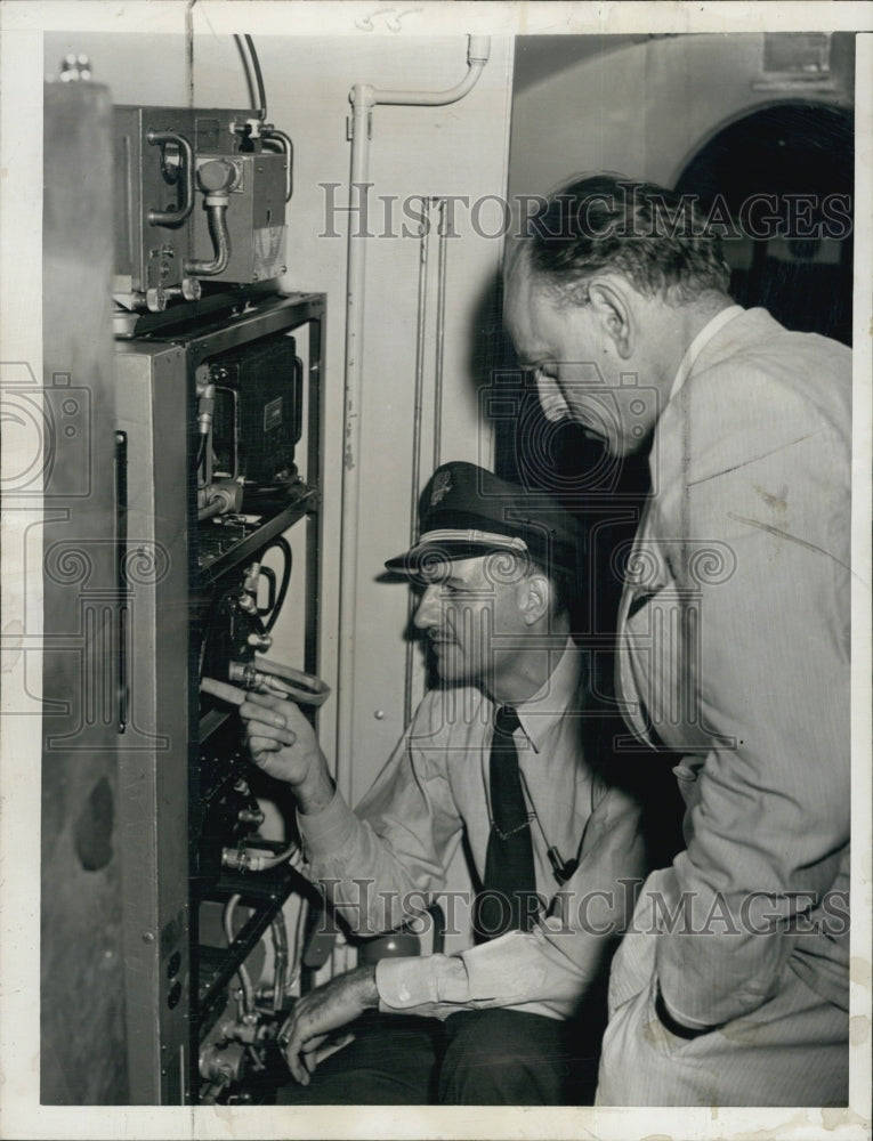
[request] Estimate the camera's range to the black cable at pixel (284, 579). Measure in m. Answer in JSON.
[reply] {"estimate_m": 2.08}
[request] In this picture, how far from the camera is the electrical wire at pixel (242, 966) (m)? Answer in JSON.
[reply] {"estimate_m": 2.08}
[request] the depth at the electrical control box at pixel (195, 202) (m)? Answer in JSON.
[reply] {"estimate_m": 1.81}
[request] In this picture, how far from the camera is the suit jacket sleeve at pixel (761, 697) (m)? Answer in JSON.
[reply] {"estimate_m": 1.76}
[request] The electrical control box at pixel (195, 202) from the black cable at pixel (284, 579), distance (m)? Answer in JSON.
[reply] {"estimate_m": 0.48}
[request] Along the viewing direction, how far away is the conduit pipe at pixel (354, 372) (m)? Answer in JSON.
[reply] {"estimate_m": 2.02}
